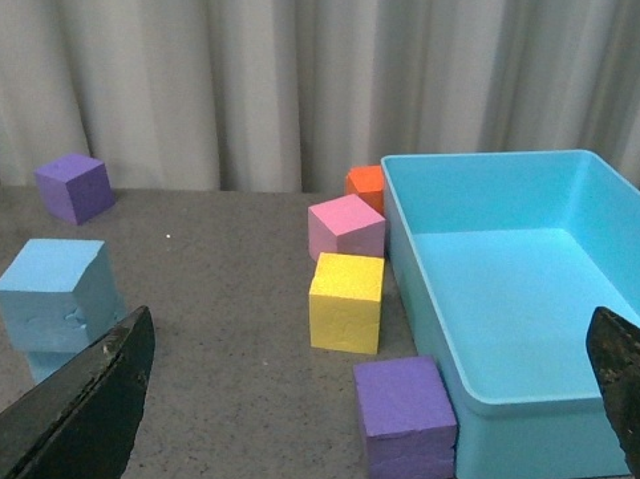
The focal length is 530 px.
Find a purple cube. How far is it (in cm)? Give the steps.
Position in the image: (406, 419)
Edge pixels: (362, 427), (454, 415)
Span in pixels = √((454 - 362)² + (427 - 415)²) = 93 px
Actual span ≈ 6.0 cm
Distance = focal length · actual span / span in pixels = 530 · 6.0 / 93 = 34.2 cm
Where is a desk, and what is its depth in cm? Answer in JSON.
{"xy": [222, 409], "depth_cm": 41.6}
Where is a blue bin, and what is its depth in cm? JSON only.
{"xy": [529, 289], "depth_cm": 53.2}
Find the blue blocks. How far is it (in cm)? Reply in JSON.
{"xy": [57, 303], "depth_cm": 37.1}
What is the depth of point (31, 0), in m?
0.595
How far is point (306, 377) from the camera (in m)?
0.442
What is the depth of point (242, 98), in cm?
67.7
